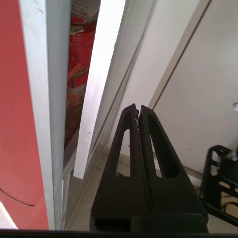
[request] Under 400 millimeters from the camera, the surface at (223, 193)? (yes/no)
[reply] No
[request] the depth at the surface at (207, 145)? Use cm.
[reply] Its depth is about 120 centimeters.
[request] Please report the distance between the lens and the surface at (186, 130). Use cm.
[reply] I'd say 117 centimeters.
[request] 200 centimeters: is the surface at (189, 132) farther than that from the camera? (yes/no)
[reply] No
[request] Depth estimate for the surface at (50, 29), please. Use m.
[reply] 0.18 meters.
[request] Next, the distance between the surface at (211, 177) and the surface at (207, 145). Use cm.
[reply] About 66 centimeters apart.
